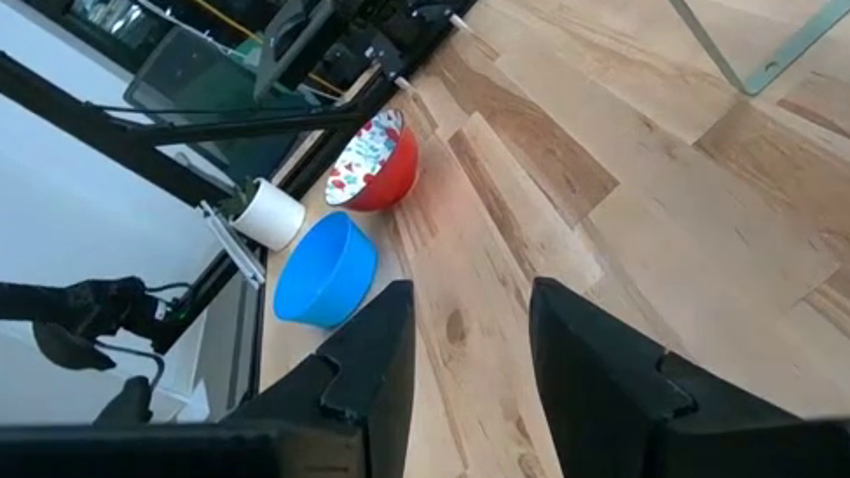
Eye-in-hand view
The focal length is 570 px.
how much further does the gripper need to advance to be level with the blue bowl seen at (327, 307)
[1] 165 mm
[2] 75 mm
[3] 34 mm
[4] 363 mm
Answer: 4
alignment move for the blue bowl?
[1] left by 98 mm, then up by 218 mm
[2] right by 98 mm, then up by 218 mm
[3] right by 98 mm, then down by 218 mm
[4] left by 98 mm, then down by 218 mm
Answer: 4
